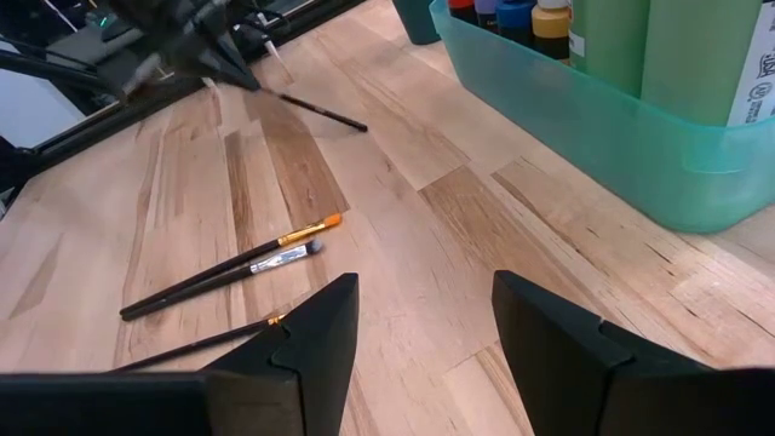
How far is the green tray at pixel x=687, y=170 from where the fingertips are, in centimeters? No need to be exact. 12 cm
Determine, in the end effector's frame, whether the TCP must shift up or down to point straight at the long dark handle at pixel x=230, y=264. down
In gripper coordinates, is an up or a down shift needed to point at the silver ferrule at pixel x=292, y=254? down
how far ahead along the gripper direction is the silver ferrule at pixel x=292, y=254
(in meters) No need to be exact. 0.14 m
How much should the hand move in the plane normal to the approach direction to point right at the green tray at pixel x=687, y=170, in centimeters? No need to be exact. right 10 cm, then up 2 cm
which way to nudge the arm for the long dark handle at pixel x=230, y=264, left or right left
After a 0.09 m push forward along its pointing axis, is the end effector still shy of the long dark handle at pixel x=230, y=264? yes
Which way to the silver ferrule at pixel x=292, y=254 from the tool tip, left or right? left
